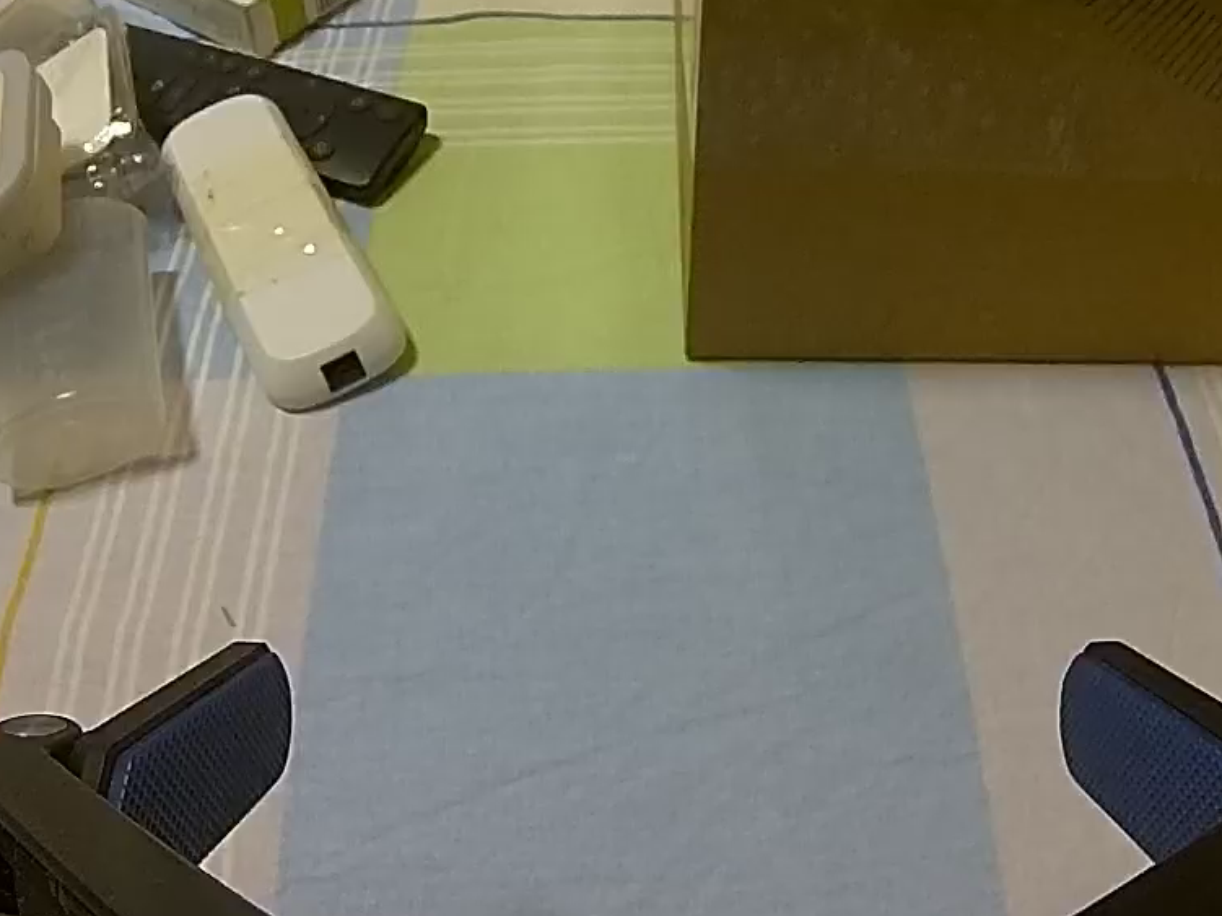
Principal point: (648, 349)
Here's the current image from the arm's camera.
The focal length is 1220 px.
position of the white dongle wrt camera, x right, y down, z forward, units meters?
-0.087, -0.007, 0.299
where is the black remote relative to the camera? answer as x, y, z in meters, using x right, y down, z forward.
-0.094, -0.070, 0.361
